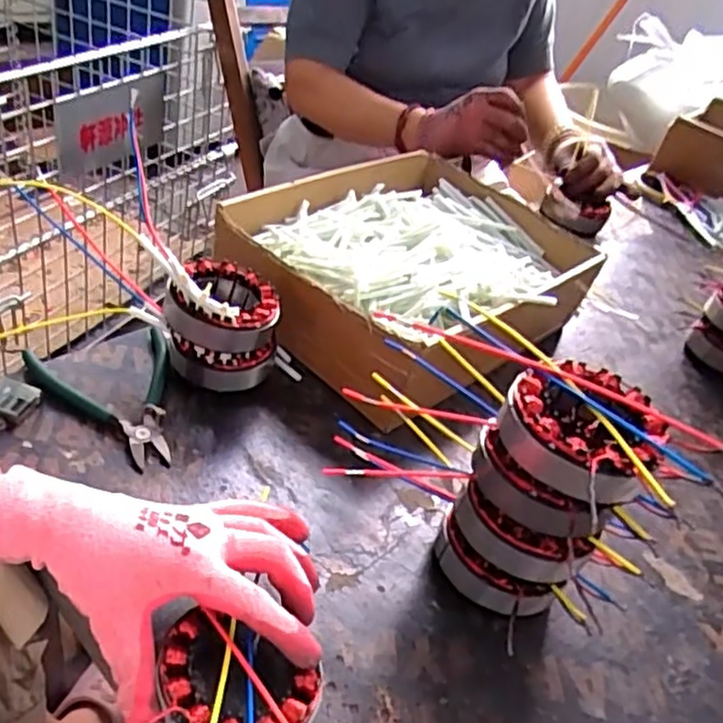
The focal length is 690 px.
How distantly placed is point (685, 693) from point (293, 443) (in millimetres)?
308

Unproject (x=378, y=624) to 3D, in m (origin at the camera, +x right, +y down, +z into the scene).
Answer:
(0.010, 0.167, 0.431)

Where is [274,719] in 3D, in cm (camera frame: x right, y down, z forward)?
(-4.3, 17.8, 32.8)

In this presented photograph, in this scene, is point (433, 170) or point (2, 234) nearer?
point (433, 170)

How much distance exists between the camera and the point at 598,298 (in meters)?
0.829

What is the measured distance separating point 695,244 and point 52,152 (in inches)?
37.17

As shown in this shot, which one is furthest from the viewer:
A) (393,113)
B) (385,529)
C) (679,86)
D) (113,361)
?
(679,86)

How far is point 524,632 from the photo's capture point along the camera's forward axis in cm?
44.7

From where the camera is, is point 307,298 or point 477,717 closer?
point 477,717

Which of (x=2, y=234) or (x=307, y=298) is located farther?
(x=2, y=234)

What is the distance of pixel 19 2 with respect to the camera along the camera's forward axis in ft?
5.101

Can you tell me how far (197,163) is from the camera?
1.378 m

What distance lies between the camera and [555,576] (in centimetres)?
42.5

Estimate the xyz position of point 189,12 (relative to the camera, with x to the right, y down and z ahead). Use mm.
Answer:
(-330, -656, 1343)

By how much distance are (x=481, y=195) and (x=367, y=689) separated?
0.554 metres

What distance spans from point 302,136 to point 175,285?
64.1cm

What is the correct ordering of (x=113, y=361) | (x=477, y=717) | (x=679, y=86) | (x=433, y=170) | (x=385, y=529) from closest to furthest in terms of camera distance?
(x=477, y=717), (x=385, y=529), (x=113, y=361), (x=433, y=170), (x=679, y=86)

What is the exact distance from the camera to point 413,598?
0.452 metres

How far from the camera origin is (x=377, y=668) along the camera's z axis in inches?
15.97

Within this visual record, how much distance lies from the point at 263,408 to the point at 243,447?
0.139ft

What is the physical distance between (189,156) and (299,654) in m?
1.209

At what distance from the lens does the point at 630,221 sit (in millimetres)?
1022

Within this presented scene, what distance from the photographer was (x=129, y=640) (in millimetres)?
328
